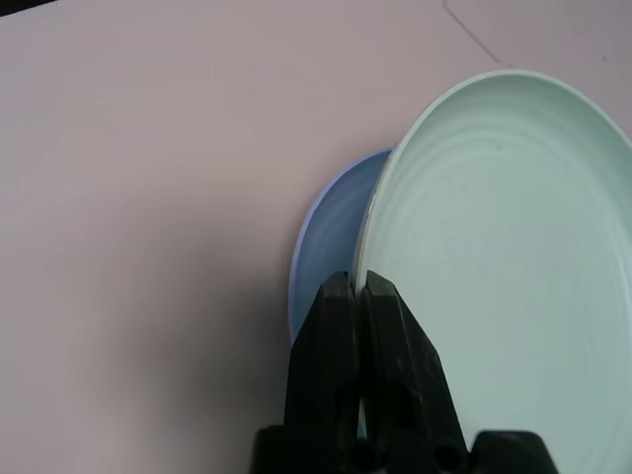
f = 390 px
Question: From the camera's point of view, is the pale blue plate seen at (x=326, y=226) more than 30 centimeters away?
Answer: no

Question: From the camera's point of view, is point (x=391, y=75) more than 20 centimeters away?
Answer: yes

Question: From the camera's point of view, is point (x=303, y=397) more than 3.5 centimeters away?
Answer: yes

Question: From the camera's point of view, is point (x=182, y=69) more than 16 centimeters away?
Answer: yes

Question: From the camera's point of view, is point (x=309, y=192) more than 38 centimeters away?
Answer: no

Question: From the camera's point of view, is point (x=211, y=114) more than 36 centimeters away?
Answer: no

